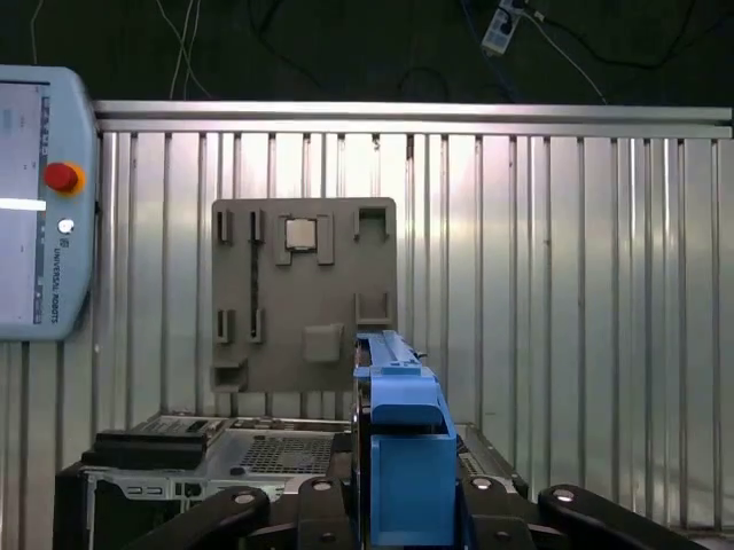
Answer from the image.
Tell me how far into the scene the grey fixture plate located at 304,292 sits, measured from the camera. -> The depth is 51.2 cm.
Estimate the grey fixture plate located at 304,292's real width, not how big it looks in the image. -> Approximately 20.8 cm.
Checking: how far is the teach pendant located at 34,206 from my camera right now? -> Maybe 48.7 cm.
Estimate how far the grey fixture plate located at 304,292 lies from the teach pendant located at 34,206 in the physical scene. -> Roughly 30.5 cm.
